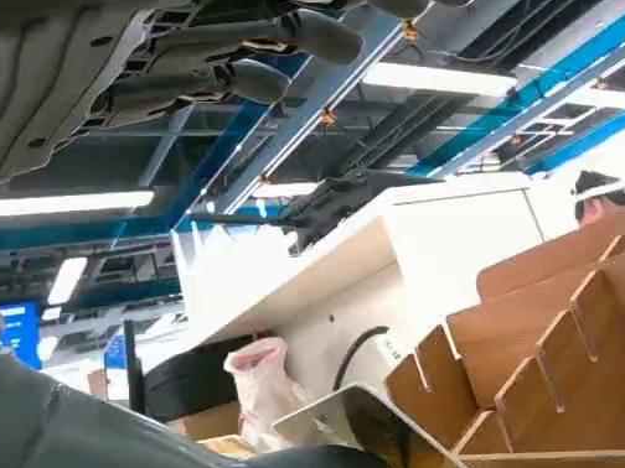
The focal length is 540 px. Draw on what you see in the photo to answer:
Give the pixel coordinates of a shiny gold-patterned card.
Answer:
[403, 459]

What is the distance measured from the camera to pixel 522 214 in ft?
1.931

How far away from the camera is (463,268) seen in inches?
20.16

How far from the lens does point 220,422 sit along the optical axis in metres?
1.064

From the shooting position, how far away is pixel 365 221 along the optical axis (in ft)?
1.733

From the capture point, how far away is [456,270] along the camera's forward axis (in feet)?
1.665
